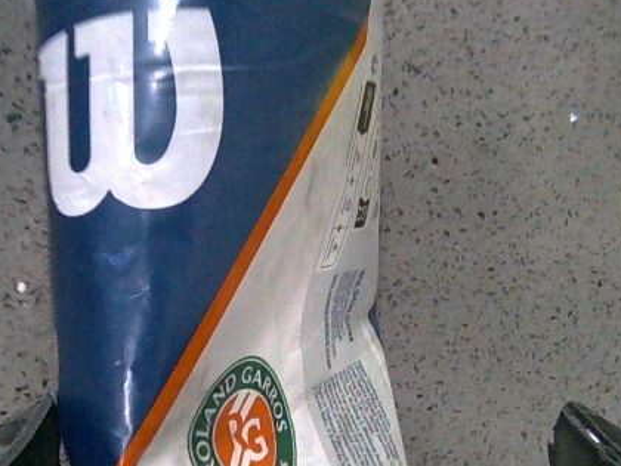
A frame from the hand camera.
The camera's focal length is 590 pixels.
Which is at less depth: the spot at pixel (139, 160) or the spot at pixel (2, 164)? Tell me briefly.
=> The spot at pixel (139, 160) is closer to the camera.
What's the camera depth reading for the spot at pixel (391, 332) (centimeters)? Tell me briefly.
=> 18.3cm or so.
Straight-line distance, the spot at pixel (2, 164) to the spot at pixel (324, 406) (centimeters)? Tell me briefly.
=> I get 9.8cm.
How far is the spot at pixel (324, 406) from where the picture was taken (centimeters)? Tell me briefly.
=> Depth: 9.9cm.
Please tell me the depth of the spot at pixel (275, 407) as seen from the camera. [centimeters] Tell me briefly.
=> Roughly 9.2cm.
What's the distance between the spot at pixel (67, 389) and the spot at pixel (391, 332) (centimeters)? Tell me briefly.
=> They're about 11.6cm apart.
Can you tell how far the spot at pixel (185, 386) is from the camera (centimeters)? Tell me briefly.
=> Depth: 8.3cm.
